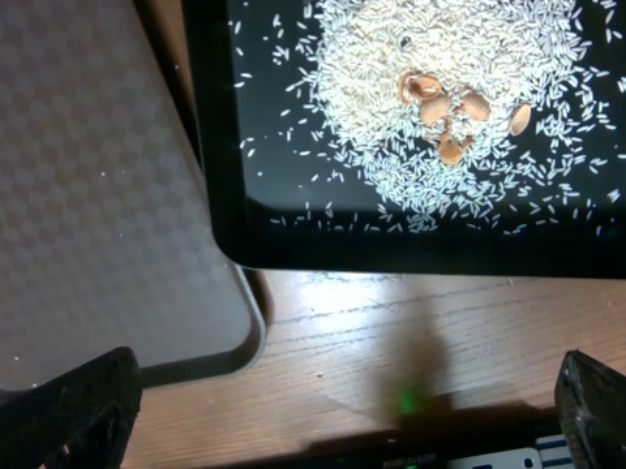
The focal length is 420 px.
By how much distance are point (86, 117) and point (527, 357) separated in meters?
0.35

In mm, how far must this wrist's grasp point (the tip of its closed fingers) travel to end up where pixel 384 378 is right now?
259

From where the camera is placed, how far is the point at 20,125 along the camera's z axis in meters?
0.29

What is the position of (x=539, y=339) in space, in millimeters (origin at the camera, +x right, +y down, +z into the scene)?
(169, 78, 303)

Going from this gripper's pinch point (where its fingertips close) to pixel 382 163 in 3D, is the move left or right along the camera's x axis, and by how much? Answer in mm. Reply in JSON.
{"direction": "right", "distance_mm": 38}

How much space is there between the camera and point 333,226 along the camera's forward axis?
28.8 cm

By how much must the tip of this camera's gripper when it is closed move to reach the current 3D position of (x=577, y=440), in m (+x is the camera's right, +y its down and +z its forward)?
(0.046, 0.007, -0.014)

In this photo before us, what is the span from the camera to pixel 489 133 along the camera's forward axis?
9.73 inches

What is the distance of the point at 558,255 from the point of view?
0.26m

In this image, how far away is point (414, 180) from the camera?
267 mm

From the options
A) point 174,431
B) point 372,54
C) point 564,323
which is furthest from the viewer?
point 174,431

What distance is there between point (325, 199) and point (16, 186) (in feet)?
0.72

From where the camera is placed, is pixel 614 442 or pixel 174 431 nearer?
pixel 614 442

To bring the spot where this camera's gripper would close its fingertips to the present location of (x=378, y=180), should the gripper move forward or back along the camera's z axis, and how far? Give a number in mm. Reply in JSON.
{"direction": "forward", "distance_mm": 176}

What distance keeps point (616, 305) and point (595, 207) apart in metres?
0.08

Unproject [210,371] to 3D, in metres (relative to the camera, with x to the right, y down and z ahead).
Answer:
(-0.082, 0.111, 0.348)

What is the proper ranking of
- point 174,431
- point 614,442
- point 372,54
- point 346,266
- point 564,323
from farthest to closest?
point 174,431 → point 564,323 → point 346,266 → point 372,54 → point 614,442

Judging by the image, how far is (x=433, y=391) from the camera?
1.098ft

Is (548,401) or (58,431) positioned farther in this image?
(548,401)

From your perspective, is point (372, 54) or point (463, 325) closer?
point (372, 54)

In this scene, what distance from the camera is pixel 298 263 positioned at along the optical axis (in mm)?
277

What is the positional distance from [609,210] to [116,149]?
324 mm

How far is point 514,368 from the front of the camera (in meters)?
0.32

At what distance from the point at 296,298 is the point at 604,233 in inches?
8.45

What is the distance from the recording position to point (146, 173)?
29.4 cm

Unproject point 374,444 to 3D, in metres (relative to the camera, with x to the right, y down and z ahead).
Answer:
(0.055, 0.185, 0.368)
